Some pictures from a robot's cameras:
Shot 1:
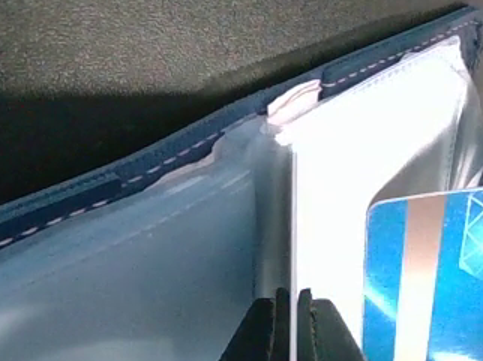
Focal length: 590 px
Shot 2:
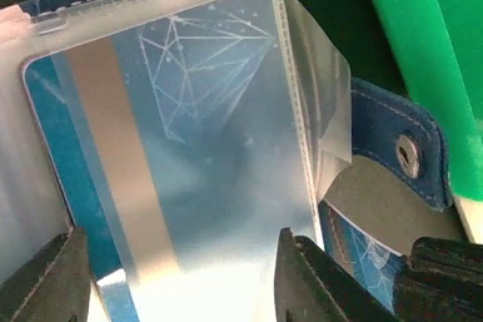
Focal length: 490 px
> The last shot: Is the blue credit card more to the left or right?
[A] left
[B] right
[A]
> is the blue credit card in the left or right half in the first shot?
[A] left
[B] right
[B]
